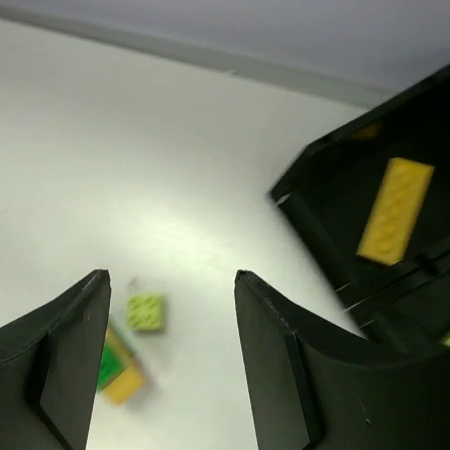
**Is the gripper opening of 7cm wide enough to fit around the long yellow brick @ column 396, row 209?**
Yes

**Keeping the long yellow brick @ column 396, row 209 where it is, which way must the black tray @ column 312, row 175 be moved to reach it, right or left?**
right

